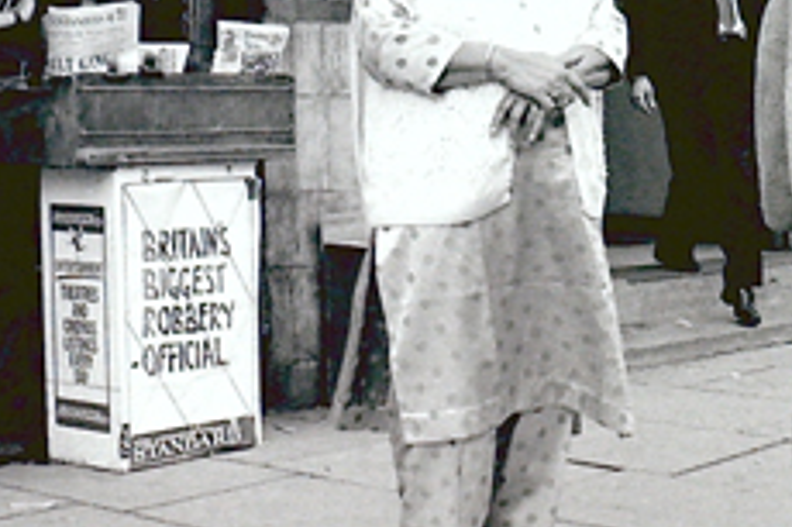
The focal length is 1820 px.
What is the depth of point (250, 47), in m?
6.184
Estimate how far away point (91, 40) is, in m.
5.938
